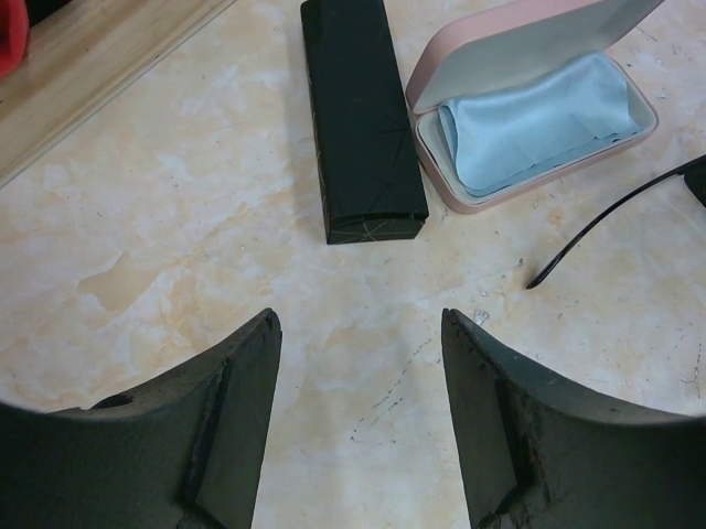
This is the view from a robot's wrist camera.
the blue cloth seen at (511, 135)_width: 5.5 centimeters
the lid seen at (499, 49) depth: 22.4 centimeters
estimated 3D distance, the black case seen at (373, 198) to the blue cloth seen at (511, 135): 12.3 centimeters
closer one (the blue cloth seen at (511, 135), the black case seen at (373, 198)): The black case
